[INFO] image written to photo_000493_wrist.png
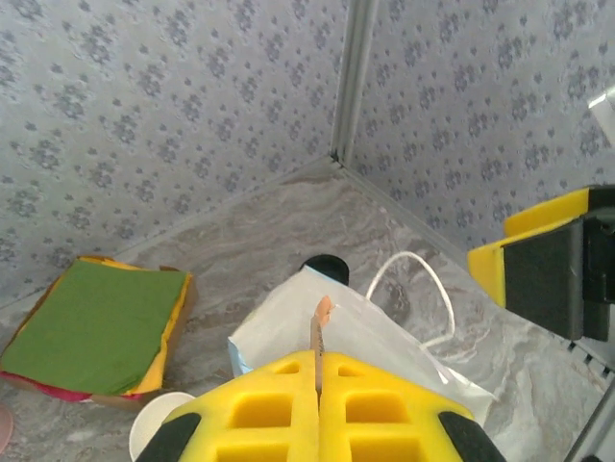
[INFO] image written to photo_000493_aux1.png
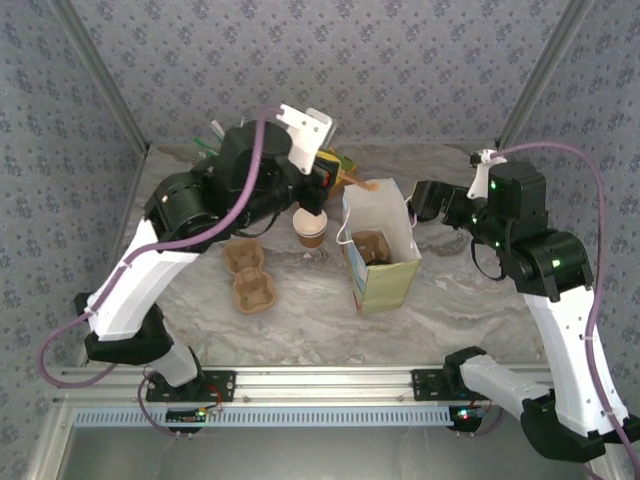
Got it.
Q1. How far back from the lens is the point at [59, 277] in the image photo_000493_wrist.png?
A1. 0.606 meters

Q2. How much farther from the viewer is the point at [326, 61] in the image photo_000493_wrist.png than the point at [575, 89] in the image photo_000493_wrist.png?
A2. 0.249 meters

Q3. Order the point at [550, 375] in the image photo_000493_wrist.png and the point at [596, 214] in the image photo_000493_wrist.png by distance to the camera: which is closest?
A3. the point at [596, 214] in the image photo_000493_wrist.png

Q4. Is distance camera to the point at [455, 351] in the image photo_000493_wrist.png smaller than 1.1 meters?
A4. yes

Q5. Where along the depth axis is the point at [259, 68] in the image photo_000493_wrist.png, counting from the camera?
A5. 0.695 meters

